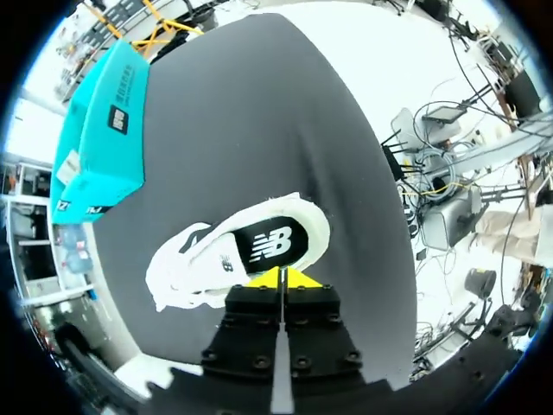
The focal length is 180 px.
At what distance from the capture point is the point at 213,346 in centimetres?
4.9

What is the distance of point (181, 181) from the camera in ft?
0.886

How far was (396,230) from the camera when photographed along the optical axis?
237 millimetres

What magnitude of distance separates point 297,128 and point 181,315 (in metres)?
0.389

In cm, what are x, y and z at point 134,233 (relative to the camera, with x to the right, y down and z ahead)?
(-29.3, 6.1, 27.6)

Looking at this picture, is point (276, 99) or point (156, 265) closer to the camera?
point (156, 265)

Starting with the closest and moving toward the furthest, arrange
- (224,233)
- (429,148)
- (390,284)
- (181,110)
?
(224,233)
(390,284)
(181,110)
(429,148)

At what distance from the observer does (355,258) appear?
24.1 centimetres

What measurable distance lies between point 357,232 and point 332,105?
201 millimetres

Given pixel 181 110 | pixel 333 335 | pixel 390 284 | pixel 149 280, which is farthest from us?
pixel 181 110

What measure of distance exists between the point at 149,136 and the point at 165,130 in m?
0.049

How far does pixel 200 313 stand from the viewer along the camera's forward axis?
256mm

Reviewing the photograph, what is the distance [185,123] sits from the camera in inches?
10.93

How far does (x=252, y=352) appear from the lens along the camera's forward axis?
0.049 meters

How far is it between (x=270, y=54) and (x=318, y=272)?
0.404 meters

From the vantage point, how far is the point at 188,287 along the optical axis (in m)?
0.187

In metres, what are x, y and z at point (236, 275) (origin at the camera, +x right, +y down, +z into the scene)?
(-0.045, 0.074, 0.174)

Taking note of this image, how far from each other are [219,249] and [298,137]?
0.188 metres

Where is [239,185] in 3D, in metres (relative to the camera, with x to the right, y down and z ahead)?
(-0.059, -0.027, 0.260)

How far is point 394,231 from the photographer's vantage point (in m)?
0.237

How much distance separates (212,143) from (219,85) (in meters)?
0.128

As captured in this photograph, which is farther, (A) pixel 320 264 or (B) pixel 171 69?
(B) pixel 171 69

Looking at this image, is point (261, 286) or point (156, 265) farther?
point (156, 265)
